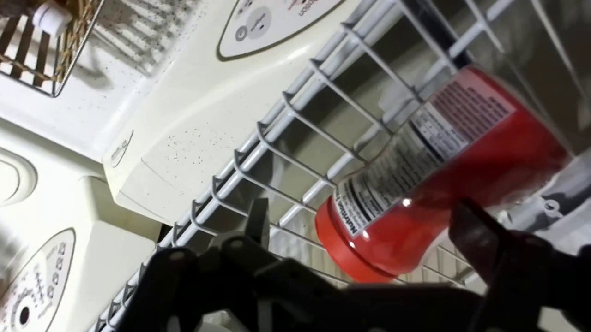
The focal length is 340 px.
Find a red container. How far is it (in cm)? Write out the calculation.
Location: (474, 150)
Edge pixels: (342, 269), (525, 106)
Size in pixels = √((525 − 342)² + (269 − 106)²) = 245 px
Physical size ≈ 12.0 cm
Distance = focal length × physical size / size in pixels = 340 × 12.0 / 245 = 16.7 cm
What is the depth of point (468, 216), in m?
0.14
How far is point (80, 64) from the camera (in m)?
0.43
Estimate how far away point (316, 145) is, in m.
0.21
